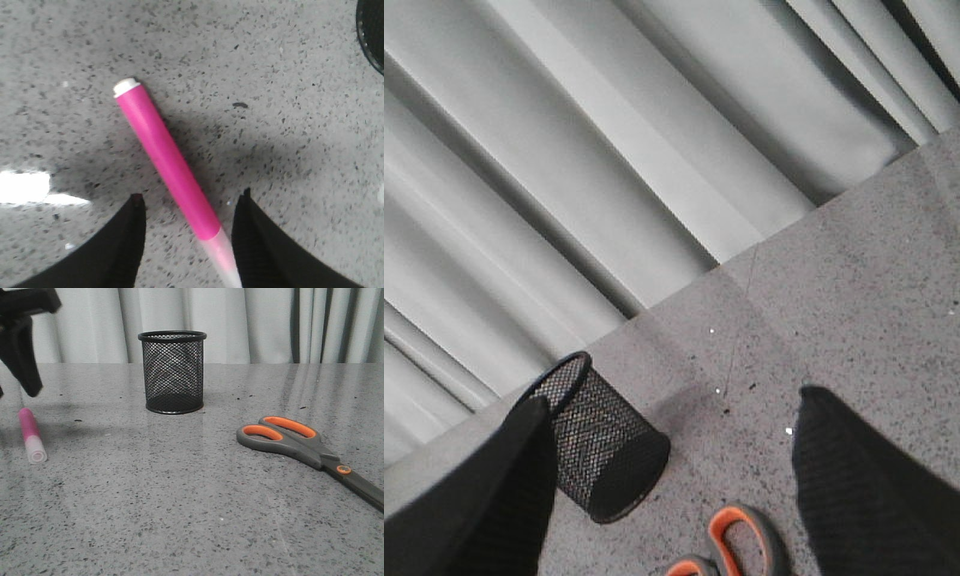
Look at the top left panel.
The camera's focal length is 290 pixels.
The pen near 162,156 and the spot at pixel 301,251: which of them is farther from the lens?
a. the pen near 162,156 b. the spot at pixel 301,251
a. the pen near 162,156
How far off is the pen near 162,156 from the spot at pixel 45,152?
a. 6.1 cm b. 11.4 cm c. 39.3 cm d. 21.2 cm
a. 6.1 cm
The spot at pixel 330,55 vs the spot at pixel 6,221, which is nearer the lens?
a. the spot at pixel 330,55 b. the spot at pixel 6,221
b. the spot at pixel 6,221
In this picture, how far from the camera is the spot at pixel 45,152?
a. 15.7 cm b. 29.1 cm
a. 15.7 cm
How much larger is the depth of the spot at pixel 322,111 than that of the spot at pixel 109,263?
a. 12.0 cm b. 32.2 cm c. 52.6 cm d. 19.7 cm
a. 12.0 cm
What's the depth of the spot at pixel 349,246 in this frame?
a. 34.4 cm b. 19.8 cm c. 11.4 cm
b. 19.8 cm
